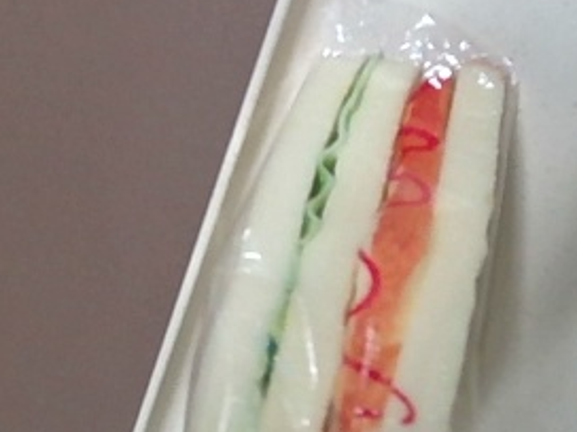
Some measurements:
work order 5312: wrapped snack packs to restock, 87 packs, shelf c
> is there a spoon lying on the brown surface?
no, there's no spoon there.
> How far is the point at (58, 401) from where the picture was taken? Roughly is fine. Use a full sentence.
The camera sees the point at (58, 401) at a depth of 0.26m.
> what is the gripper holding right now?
nothing that can be seen
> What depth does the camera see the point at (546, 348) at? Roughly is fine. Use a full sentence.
The camera sees the point at (546, 348) at a depth of 0.20m.
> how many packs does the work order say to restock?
87 packs
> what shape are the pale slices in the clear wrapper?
they're long, narrow strips.
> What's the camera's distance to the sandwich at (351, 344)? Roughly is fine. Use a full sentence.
Measured from the camera, the sandwich at (351, 344) is 0.15m away.
